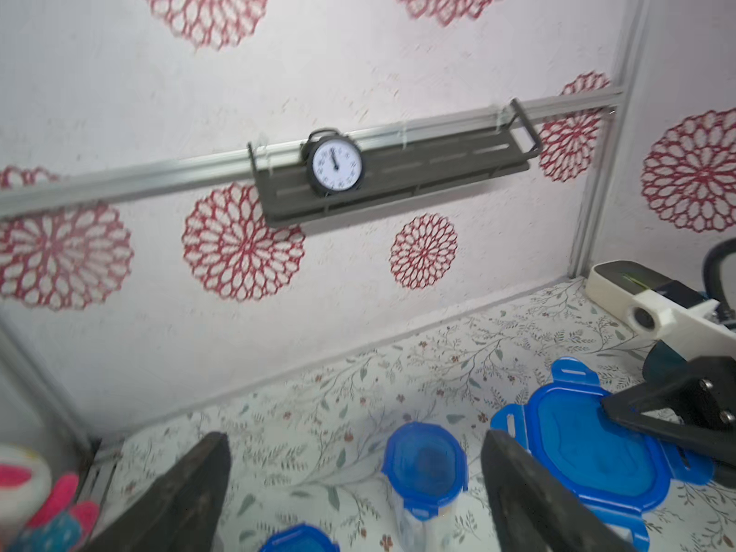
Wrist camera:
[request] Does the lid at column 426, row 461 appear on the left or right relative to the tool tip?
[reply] I'm going with right.
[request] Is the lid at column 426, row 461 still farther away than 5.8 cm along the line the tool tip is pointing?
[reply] Yes.
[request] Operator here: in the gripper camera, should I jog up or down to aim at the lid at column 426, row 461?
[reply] Direction: down.
